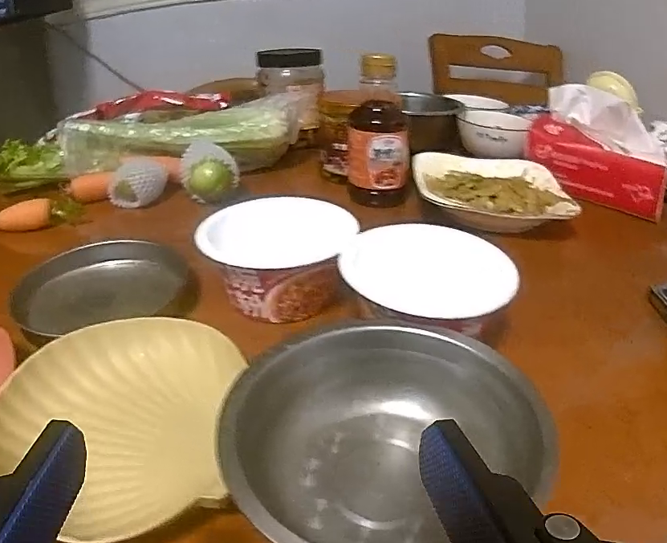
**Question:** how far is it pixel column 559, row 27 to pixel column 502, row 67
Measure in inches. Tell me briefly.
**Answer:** Measured point to point, pixel column 559, row 27 and pixel column 502, row 67 are 9.2 in apart.

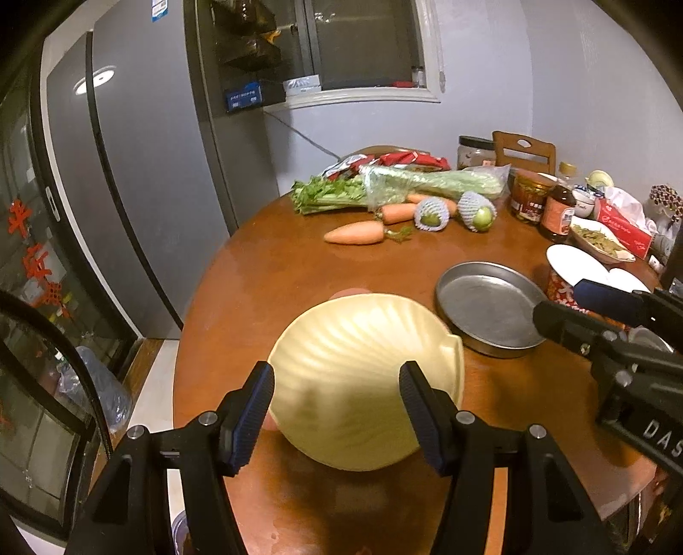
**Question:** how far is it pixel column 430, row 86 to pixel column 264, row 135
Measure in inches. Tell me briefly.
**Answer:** Measured point to point, pixel column 430, row 86 and pixel column 264, row 135 are 35.7 in apart.

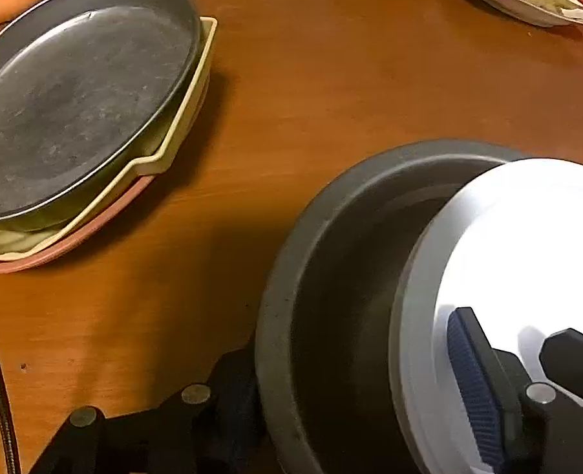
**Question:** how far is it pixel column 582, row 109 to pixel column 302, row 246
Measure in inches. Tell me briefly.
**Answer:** Measured point to point, pixel column 582, row 109 and pixel column 302, row 246 are 10.5 in apart.

